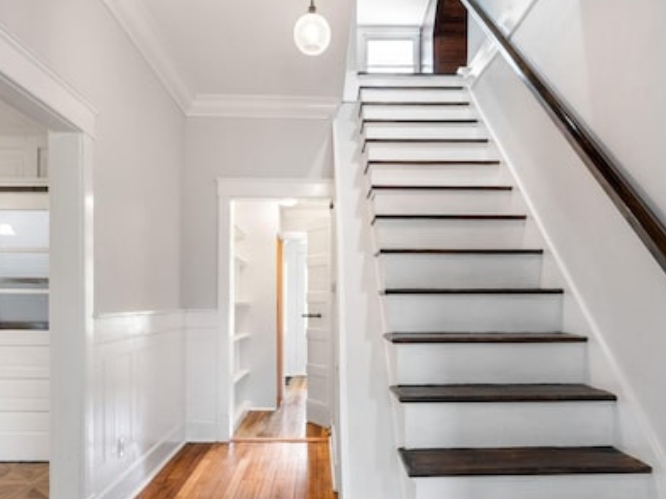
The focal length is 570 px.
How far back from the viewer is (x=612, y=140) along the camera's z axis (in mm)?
2050

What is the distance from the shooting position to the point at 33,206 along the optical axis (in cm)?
408

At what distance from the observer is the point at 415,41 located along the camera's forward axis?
799 centimetres

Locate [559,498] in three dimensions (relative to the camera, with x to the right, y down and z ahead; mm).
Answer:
(690, 759, 1684)

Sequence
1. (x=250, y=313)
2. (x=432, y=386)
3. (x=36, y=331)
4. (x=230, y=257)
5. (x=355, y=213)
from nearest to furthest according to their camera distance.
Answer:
(x=432, y=386) < (x=355, y=213) < (x=36, y=331) < (x=230, y=257) < (x=250, y=313)

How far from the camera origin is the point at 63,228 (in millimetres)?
2656

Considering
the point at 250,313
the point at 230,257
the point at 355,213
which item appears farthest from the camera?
the point at 250,313

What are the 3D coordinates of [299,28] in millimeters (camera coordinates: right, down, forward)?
(-170, -1128, 2991)

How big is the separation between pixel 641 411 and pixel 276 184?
11.7ft

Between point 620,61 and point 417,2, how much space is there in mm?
5871

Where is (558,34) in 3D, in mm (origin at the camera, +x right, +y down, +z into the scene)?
(1002, -952, 2598)

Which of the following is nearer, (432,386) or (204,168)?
(432,386)

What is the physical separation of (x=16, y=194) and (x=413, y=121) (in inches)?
112

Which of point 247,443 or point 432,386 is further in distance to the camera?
point 247,443

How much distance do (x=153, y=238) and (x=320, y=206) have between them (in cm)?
267

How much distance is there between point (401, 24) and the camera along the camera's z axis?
7.90m

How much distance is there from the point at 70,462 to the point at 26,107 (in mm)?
1563

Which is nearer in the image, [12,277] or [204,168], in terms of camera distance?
[12,277]

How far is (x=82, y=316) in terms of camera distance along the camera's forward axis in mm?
2640

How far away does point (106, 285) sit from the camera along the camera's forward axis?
117 inches

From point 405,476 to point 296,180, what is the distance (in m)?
3.43

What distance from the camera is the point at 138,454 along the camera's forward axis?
3.40 m

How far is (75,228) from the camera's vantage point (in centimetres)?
266
